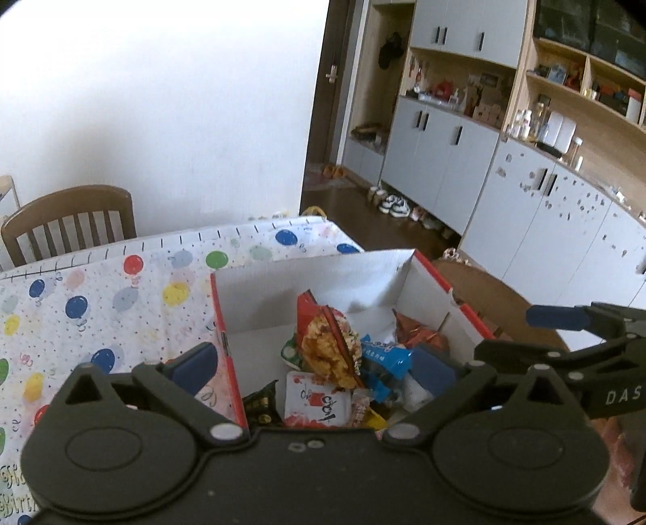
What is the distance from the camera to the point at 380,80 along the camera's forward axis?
2525mm

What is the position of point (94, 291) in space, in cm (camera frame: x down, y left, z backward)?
(2.7, 36.1, -39.1)

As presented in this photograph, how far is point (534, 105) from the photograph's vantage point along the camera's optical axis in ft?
4.414

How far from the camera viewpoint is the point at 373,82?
8.280 feet

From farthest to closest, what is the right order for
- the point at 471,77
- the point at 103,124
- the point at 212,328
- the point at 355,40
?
the point at 355,40
the point at 471,77
the point at 103,124
the point at 212,328

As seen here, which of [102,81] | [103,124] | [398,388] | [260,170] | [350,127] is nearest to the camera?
[398,388]

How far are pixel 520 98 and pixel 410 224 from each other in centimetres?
134.2

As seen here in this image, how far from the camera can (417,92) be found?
199.3 cm

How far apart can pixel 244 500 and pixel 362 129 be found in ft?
9.999

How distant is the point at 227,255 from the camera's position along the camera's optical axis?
50.9cm

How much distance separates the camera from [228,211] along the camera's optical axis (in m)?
1.267

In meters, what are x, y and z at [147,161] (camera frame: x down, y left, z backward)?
(-0.431, 0.645, -0.952)

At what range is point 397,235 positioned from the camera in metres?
2.187

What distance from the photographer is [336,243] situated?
0.581 metres

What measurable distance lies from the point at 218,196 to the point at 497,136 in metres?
1.655

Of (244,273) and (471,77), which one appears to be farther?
(471,77)

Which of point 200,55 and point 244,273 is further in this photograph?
point 200,55

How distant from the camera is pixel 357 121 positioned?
2.769 metres

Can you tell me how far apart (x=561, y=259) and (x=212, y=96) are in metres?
1.920

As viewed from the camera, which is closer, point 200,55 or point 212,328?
point 212,328

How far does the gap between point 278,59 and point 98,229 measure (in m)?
0.883

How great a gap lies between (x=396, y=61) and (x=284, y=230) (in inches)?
109.31

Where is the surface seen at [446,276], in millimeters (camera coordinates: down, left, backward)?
(3, -260, -565)
